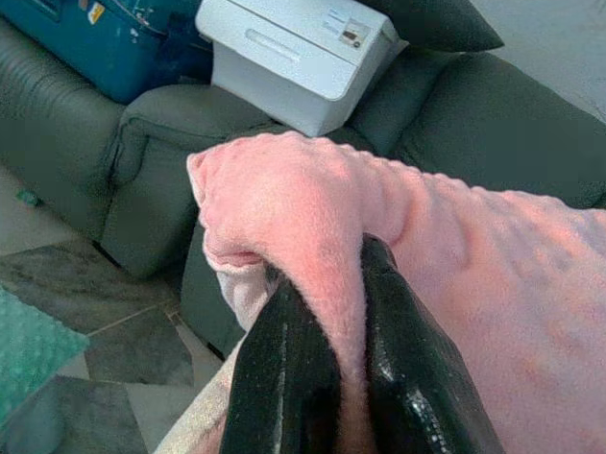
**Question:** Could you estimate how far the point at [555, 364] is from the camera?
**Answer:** 3.8 inches

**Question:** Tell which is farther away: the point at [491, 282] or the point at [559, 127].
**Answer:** The point at [559, 127]

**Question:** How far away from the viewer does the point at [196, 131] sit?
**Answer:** 28.8 inches

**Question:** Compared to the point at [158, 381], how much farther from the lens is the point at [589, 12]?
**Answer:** 7.3 inches

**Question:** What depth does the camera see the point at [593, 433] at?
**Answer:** 3.5 inches

